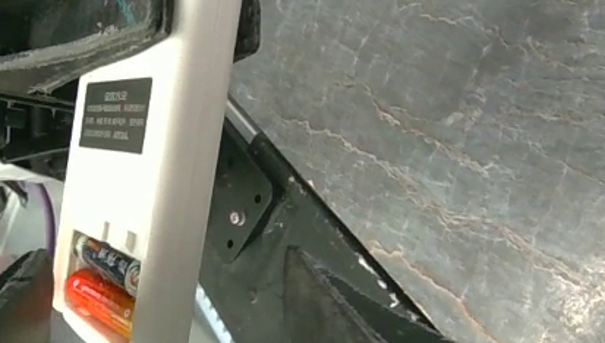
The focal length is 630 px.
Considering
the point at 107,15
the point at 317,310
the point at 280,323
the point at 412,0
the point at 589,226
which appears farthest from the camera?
the point at 280,323

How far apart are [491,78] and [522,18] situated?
0.098 feet

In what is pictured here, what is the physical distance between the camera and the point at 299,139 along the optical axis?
41.4cm

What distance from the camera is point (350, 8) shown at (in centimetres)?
39.6

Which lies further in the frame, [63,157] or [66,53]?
[63,157]

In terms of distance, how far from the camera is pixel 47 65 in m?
0.15

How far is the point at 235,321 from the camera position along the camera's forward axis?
1.411 feet

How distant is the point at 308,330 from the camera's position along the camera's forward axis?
0.12 m

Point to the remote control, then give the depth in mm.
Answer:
(170, 56), 132 mm

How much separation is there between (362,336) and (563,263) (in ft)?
0.74

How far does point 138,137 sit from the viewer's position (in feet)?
0.46

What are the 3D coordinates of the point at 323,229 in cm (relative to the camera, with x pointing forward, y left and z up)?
(39.1, -1.1, -3.5)

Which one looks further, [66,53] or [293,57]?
[293,57]

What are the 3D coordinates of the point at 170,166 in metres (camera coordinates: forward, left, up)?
(0.132, 0.028, 0.001)

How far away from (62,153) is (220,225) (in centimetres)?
12.7

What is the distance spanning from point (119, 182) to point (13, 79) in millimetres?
54

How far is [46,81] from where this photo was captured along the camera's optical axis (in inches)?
6.66

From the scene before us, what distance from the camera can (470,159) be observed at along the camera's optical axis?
1.086ft
